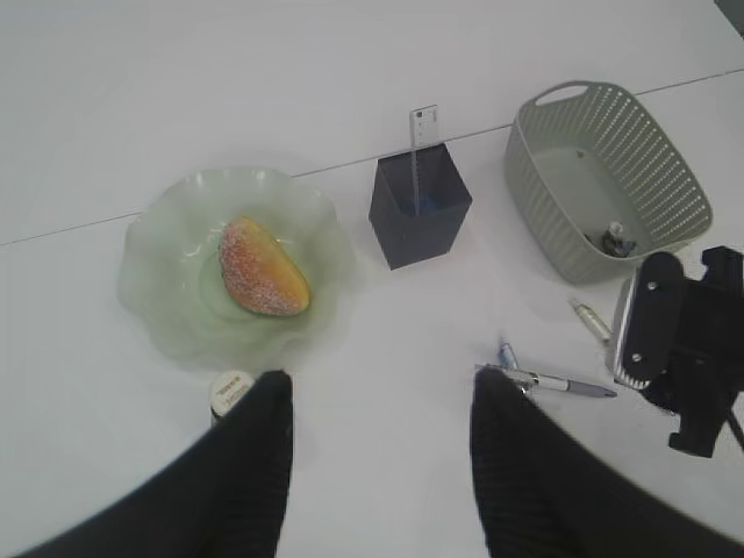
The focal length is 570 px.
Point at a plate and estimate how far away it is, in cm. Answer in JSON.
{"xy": [157, 302], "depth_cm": 55.0}
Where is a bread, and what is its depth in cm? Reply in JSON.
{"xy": [264, 267], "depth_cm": 53.9}
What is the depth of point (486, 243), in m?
0.649
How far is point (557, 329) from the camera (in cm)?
60.8
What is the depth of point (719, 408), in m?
0.333
